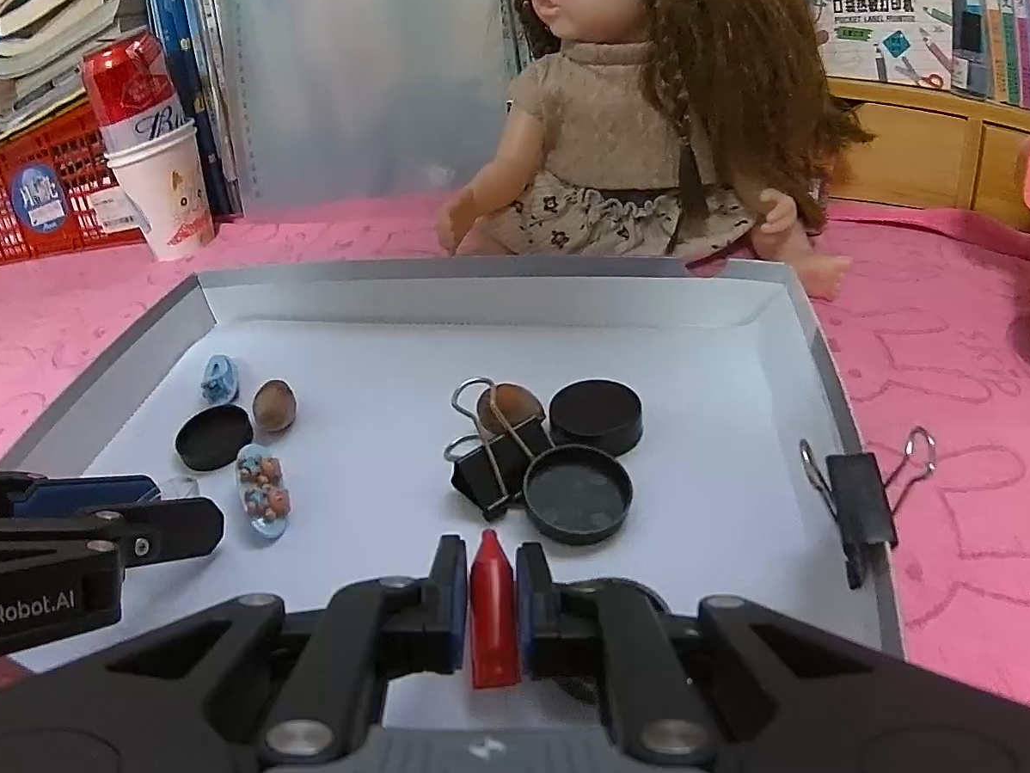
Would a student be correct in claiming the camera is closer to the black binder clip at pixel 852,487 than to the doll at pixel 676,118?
yes
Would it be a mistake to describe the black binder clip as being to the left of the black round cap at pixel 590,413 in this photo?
yes
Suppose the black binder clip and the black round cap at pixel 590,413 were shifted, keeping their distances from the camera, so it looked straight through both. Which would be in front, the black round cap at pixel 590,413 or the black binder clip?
the black binder clip
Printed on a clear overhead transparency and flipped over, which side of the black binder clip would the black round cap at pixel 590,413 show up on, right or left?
right
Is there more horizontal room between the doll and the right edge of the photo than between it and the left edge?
no
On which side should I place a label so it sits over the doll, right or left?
right
